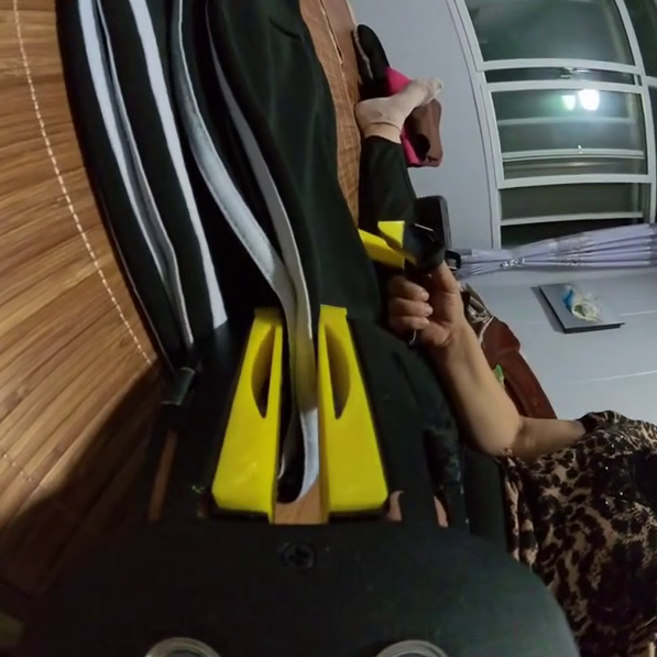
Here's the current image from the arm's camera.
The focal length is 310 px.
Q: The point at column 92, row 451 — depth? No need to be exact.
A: ~0.09 m.
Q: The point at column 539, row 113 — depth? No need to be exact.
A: ~1.62 m.
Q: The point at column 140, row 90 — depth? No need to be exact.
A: ~0.09 m.
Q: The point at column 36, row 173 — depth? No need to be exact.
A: ~0.07 m.
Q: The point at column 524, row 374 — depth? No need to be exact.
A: ~1.47 m.
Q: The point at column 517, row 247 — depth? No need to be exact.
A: ~2.05 m.
